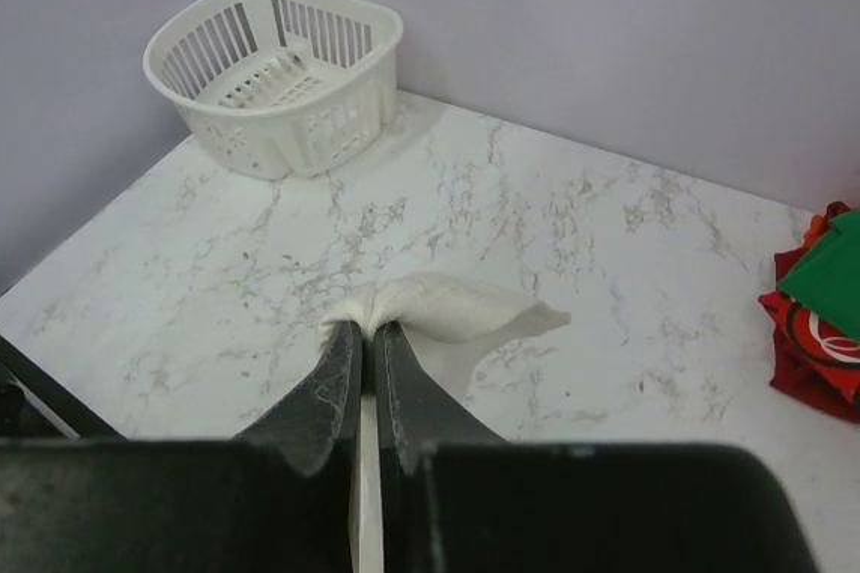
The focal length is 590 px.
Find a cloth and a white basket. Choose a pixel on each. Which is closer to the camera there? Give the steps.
Cloth: at (821, 283), depth ≈ 55.2 cm
White basket: at (277, 68), depth ≈ 110.7 cm
Depths: 55.2 < 110.7
Closer to the camera: cloth
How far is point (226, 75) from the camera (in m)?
1.107
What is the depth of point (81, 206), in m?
0.992
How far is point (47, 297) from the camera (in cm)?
85.0
